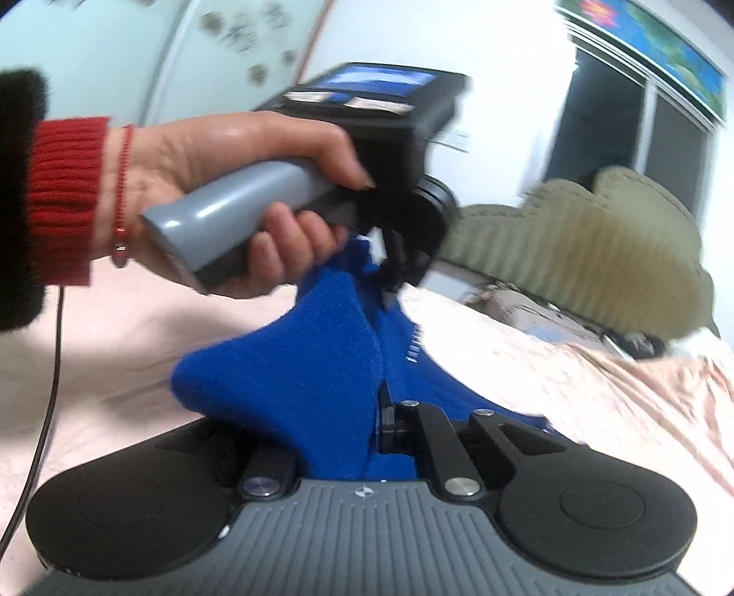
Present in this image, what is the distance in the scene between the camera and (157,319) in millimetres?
302

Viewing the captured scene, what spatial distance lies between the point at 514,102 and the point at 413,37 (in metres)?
0.555

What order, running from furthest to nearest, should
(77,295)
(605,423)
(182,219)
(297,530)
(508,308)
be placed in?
1. (508,308)
2. (605,423)
3. (77,295)
4. (182,219)
5. (297,530)

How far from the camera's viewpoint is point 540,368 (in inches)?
21.13

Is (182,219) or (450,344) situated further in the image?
(450,344)

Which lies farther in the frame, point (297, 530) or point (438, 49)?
point (438, 49)

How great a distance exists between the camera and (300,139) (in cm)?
14.8

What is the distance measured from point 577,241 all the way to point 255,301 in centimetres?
142.6

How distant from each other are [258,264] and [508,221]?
4.599ft

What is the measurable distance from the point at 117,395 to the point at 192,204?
17.1cm

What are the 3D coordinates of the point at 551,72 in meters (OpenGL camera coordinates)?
(0.882, 1.105, -1.142)

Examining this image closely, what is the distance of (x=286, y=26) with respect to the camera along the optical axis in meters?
1.012

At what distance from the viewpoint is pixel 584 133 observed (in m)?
1.222

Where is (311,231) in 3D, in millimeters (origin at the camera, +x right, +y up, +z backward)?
(-27, 38, -169)

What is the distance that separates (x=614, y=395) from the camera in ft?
1.671

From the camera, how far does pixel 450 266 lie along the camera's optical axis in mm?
1469

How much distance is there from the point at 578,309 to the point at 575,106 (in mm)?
991

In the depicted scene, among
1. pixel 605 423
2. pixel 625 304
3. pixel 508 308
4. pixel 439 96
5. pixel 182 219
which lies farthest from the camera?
pixel 625 304

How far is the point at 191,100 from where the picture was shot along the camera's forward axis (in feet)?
2.632

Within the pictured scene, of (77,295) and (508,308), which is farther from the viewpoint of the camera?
(508,308)

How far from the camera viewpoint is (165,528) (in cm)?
4.0

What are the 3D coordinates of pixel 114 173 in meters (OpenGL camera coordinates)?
(-0.109, 0.058, -0.110)

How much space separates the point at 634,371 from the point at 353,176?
78.4cm
